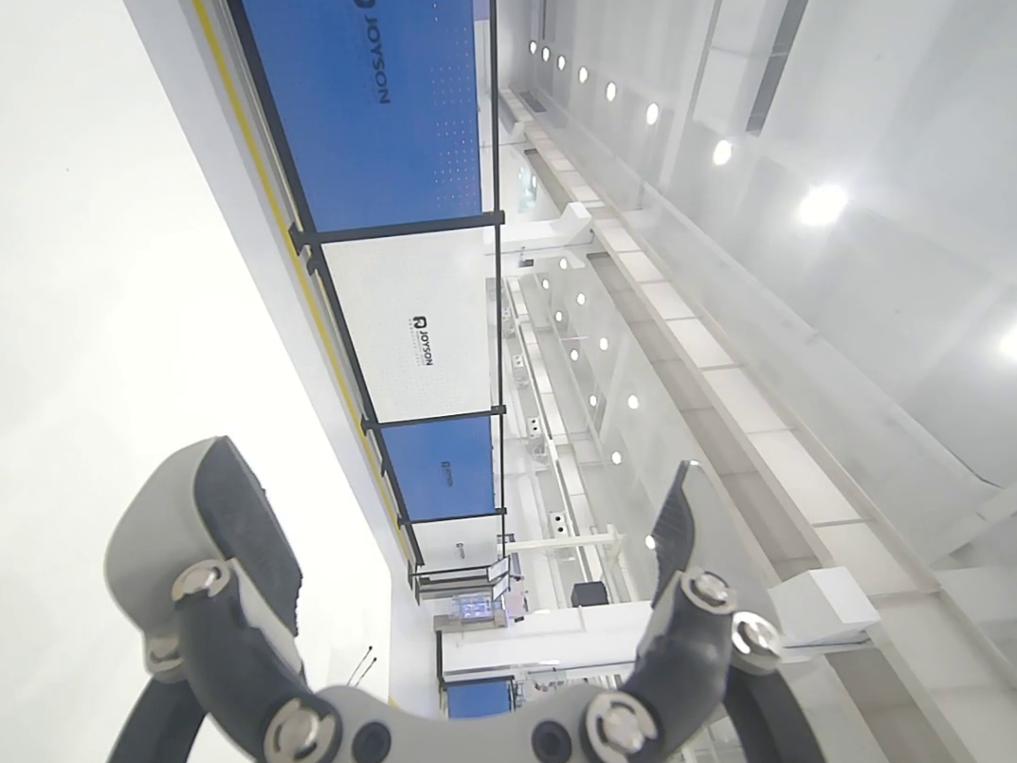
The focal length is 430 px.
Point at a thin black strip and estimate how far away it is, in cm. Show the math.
Position in the image: (483, 219)
Endpoints: (304, 240), (504, 216)
Span in pixels = sqrt((504 - 304)^2 + (240 - 216)^2) = 201 px
Real span ≈ 88.4 cm
Depth = focal length * real span / span in pixels = 430 * 88.4 / 201 = 189.1 cm
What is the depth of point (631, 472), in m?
5.547
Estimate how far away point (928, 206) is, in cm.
250.4
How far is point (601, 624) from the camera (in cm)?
450.6
